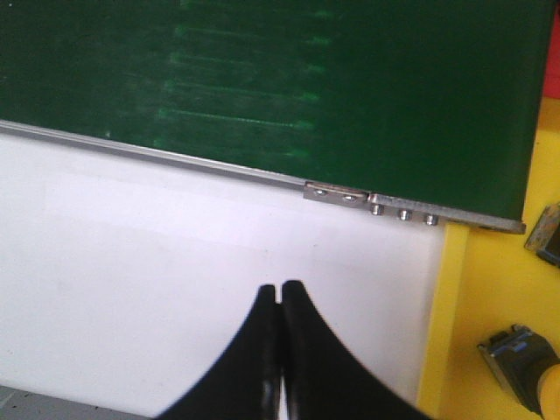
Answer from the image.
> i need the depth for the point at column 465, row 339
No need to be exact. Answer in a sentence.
From the viewpoint of this photo, the point at column 465, row 339 is 28 centimetres away.
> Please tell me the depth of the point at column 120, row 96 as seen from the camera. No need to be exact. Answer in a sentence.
From the lens, the point at column 120, row 96 is about 23 centimetres away.
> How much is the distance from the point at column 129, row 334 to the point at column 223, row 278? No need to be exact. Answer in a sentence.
Taking depth into account, the point at column 129, row 334 and the point at column 223, row 278 are 7 centimetres apart.
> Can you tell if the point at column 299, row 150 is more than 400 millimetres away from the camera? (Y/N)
N
